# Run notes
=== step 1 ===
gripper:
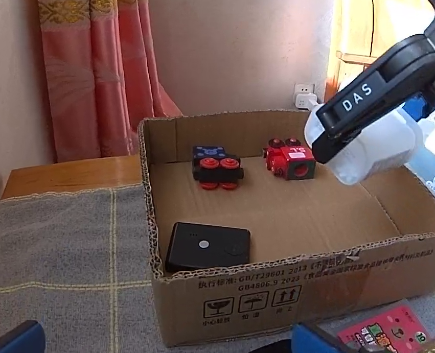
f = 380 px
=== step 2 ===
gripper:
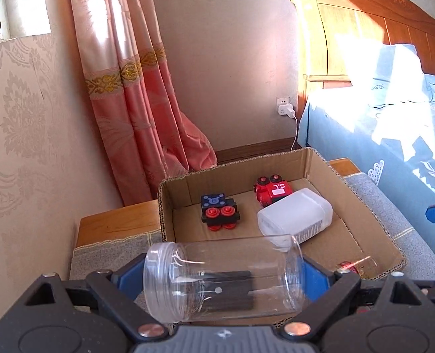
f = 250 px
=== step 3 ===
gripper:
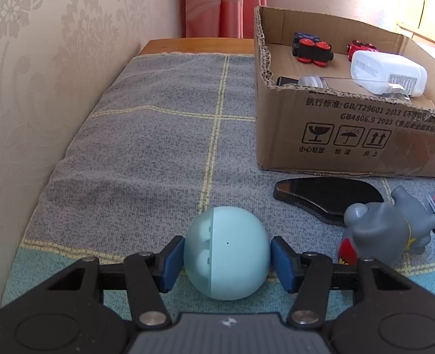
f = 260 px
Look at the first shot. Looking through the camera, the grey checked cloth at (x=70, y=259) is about 0.319m away.
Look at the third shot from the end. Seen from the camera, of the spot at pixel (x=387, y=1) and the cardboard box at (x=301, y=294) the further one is the spot at pixel (x=387, y=1).
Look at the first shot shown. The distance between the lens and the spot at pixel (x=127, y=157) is 0.488m.
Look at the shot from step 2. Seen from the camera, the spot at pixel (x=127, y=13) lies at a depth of 0.528m.
